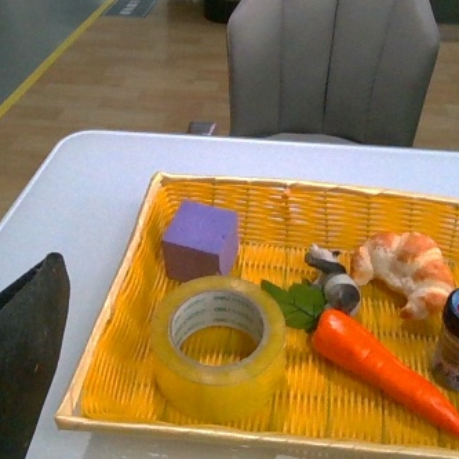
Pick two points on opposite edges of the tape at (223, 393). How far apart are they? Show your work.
Real size ≈ 10.1 cm
Edges: (153, 349), (283, 349)
Size in pixels = 283 - 153 = 130 px
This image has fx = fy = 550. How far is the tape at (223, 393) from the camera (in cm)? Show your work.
Depth = focal length × real size / size in pixels = 550 × 10.1 / 130 = 42.7 cm
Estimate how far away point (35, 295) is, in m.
0.086
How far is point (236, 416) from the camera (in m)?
0.428
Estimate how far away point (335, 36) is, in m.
1.171
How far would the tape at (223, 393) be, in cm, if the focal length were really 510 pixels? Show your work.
Depth = focal length × real size / size in pixels = 510 × 10.1 / 130 = 39.6 cm
